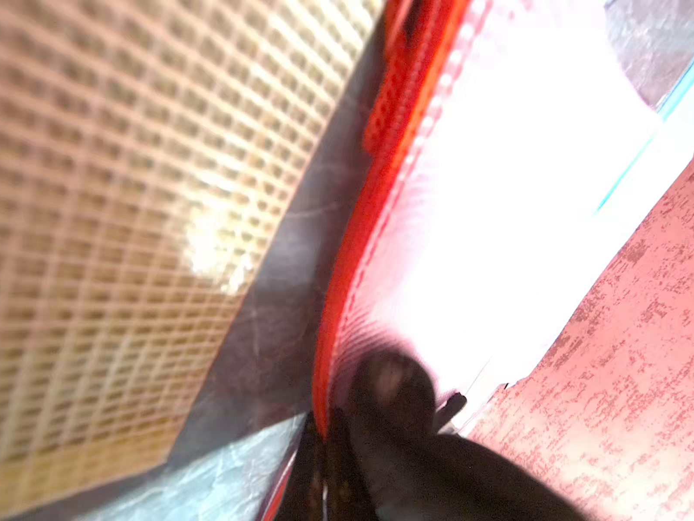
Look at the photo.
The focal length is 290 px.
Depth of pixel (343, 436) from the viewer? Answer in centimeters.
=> 8.0
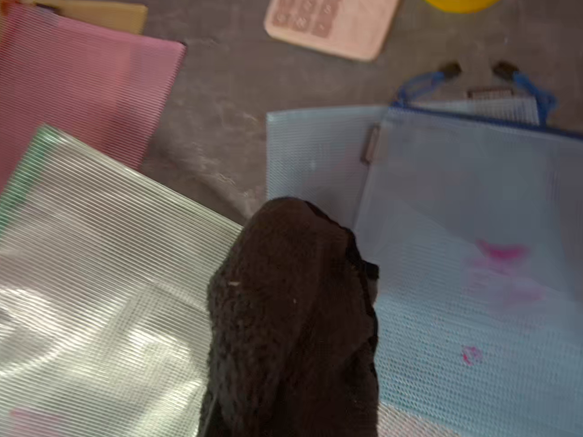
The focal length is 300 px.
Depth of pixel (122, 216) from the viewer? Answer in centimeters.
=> 21.8
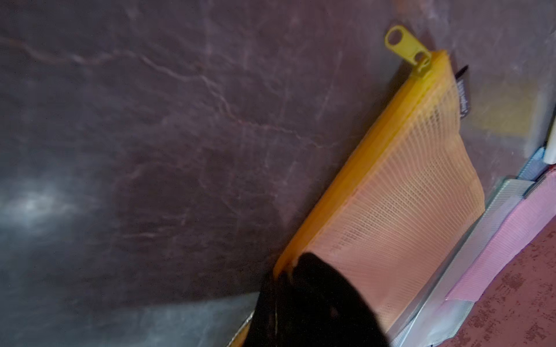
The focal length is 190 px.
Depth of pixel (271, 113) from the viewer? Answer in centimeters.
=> 6.2
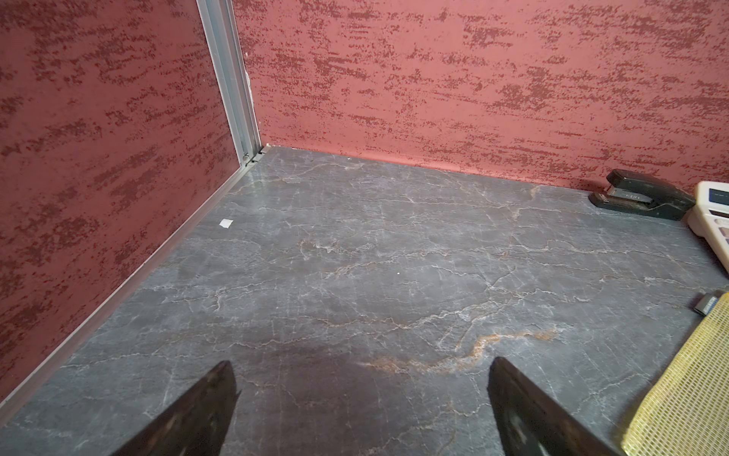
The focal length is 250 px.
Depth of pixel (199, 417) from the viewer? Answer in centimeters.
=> 7.5
